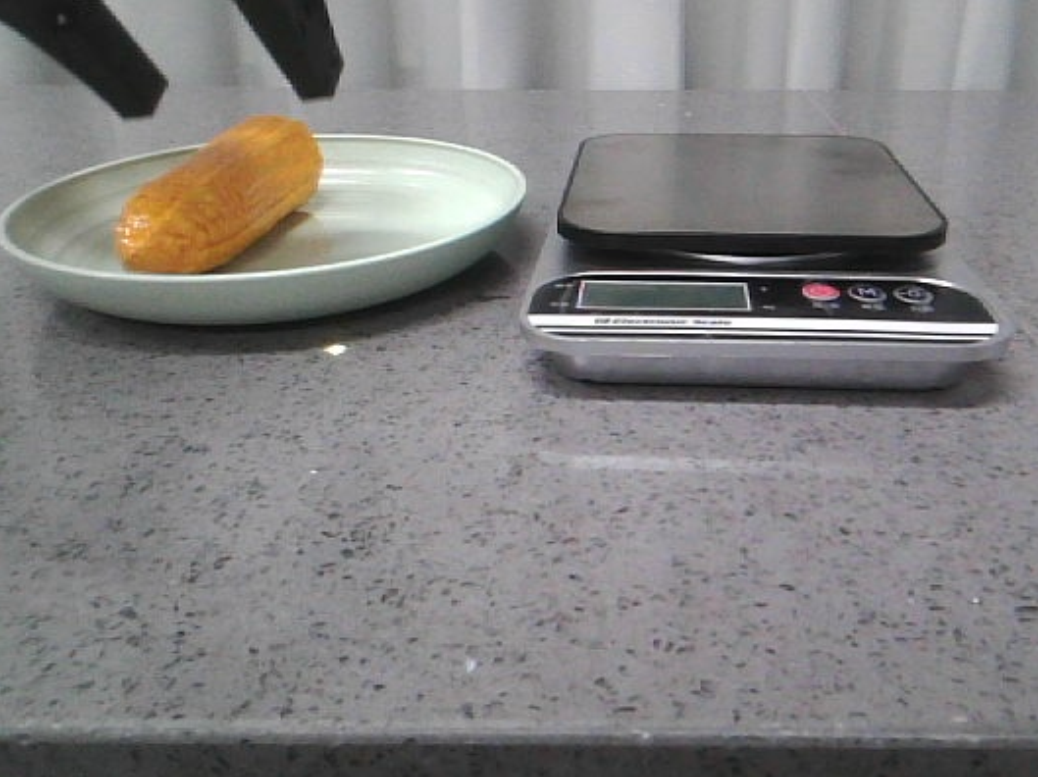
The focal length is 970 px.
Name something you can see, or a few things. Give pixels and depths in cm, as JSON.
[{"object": "black silver kitchen scale", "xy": [726, 248], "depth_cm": 32.3}]
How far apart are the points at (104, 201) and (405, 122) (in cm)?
45.4
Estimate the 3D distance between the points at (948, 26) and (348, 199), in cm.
55.1
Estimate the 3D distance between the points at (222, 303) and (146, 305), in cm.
2.5
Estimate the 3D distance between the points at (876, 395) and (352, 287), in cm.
17.0
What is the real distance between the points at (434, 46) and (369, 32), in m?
0.058
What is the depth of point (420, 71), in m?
0.832
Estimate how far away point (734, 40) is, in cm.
82.1
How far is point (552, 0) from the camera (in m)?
0.810
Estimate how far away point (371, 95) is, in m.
0.790
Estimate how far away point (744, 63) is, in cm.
82.2
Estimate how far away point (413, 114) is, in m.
0.850
